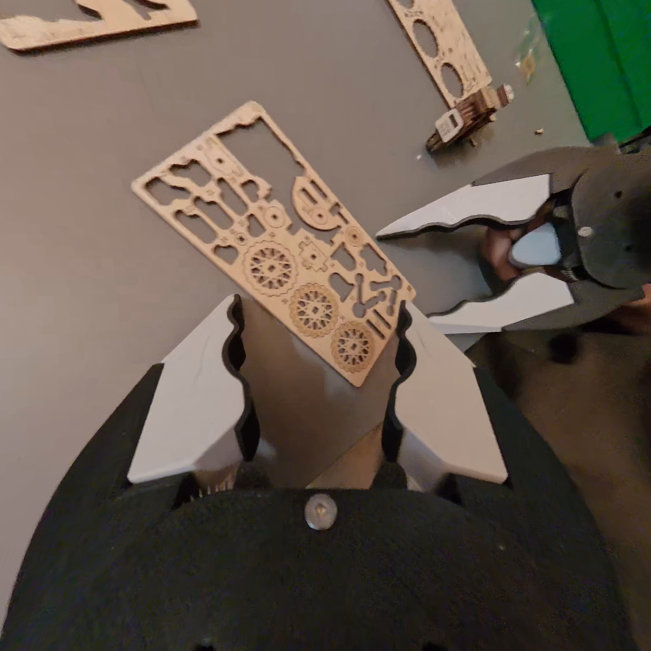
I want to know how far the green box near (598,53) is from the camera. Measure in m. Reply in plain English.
It's roughly 0.346 meters from the lens.
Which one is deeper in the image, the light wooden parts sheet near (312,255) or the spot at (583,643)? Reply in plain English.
The light wooden parts sheet near (312,255) lies farther out.
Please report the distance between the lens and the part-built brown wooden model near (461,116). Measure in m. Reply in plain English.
Maybe 0.198 meters.
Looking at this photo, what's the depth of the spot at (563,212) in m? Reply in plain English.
Maybe 0.159 meters.
